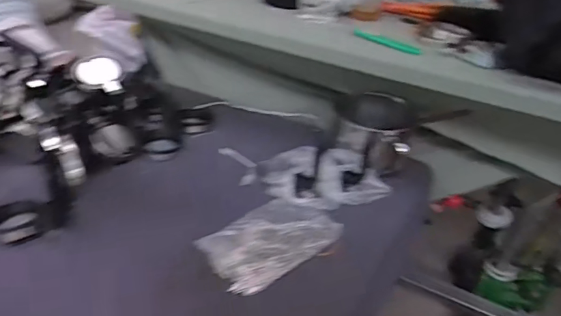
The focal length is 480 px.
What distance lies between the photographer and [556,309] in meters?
0.97

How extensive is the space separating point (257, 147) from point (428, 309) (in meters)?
0.61

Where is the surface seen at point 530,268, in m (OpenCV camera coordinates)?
(0.524, 0.231, 1.003)

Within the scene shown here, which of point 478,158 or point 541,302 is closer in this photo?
point 478,158

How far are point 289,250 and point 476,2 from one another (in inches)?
22.83

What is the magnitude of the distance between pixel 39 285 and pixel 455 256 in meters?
0.97

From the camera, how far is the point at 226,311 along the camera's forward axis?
1.724 feet

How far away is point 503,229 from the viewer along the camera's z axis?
42.66 inches

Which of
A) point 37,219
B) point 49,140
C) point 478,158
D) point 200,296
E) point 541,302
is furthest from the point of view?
point 541,302

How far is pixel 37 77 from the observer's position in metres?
0.78

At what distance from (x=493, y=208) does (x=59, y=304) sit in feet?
3.01

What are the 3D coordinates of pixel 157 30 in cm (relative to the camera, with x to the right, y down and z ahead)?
(-25.9, -26.8, 100.7)

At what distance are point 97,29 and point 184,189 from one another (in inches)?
23.35

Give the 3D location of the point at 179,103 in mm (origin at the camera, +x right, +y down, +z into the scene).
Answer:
(-195, -104, 922)

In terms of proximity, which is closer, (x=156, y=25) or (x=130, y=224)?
(x=130, y=224)

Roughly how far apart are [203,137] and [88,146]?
0.19m

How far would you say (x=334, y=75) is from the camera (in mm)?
811

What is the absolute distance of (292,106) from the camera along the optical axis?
94.1 centimetres

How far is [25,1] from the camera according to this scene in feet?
7.07

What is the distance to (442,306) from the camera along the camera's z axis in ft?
3.55

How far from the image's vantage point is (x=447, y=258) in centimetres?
121.4

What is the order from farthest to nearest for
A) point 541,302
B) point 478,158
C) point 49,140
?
point 541,302 > point 478,158 > point 49,140

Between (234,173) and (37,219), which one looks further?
(234,173)
